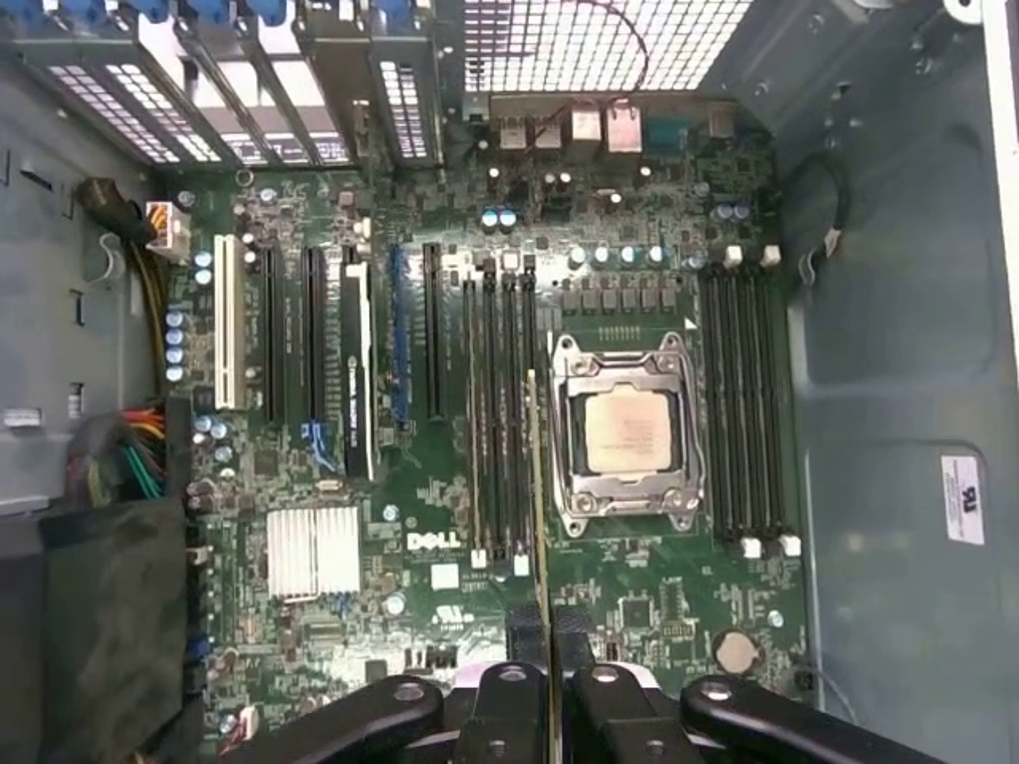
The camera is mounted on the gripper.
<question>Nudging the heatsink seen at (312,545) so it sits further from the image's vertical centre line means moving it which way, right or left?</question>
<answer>Left</answer>
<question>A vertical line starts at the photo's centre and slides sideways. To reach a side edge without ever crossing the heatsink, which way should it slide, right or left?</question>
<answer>Right</answer>
